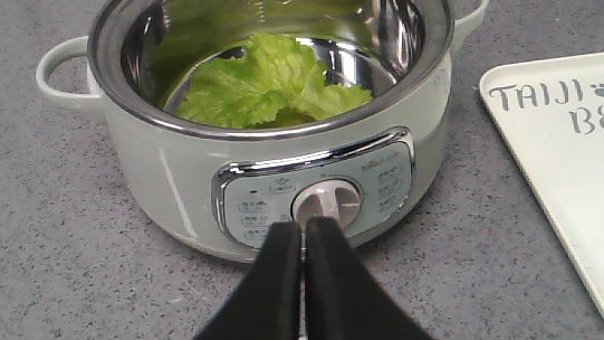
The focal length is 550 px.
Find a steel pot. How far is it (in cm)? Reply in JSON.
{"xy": [372, 12], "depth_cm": 43.6}
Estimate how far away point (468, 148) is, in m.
0.45
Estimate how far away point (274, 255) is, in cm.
9.7
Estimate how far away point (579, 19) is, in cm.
57.2
